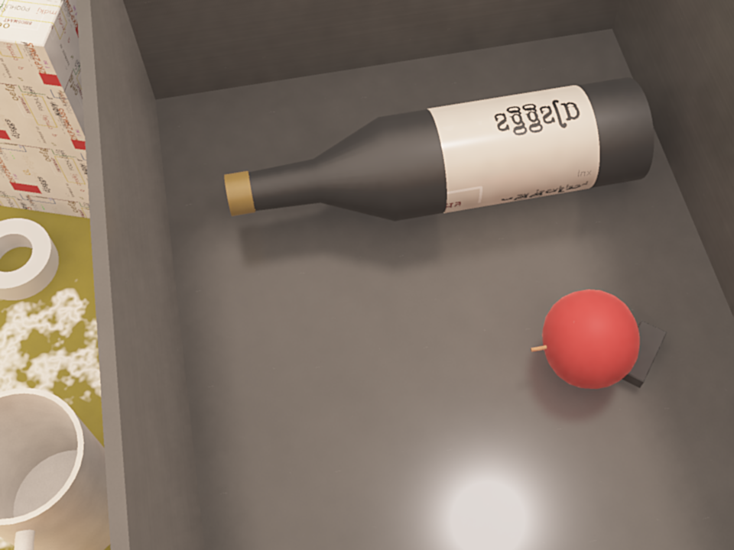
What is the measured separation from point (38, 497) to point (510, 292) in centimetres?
34.8

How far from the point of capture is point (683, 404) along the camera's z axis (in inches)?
24.69

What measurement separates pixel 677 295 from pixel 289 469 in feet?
0.99

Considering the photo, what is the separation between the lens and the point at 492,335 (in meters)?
0.65

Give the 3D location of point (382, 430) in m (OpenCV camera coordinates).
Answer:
(0.010, 0.104, 0.620)

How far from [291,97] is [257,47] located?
51 millimetres

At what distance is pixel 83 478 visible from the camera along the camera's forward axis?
20.10 inches

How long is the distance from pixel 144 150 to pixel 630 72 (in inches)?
15.66

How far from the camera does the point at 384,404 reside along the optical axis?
2.062 ft

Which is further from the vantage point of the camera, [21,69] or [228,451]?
[228,451]

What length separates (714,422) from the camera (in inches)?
24.44

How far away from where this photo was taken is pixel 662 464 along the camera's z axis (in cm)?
60.8

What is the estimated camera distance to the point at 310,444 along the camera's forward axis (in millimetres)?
616

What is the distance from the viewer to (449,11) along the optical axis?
0.73m

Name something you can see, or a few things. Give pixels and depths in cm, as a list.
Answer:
- bottle (468, 155): 64.0 cm

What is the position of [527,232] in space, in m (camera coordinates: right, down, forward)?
(0.120, -0.032, 0.691)

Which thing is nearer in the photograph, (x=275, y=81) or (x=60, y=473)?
(x=60, y=473)

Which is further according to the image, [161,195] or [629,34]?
[629,34]
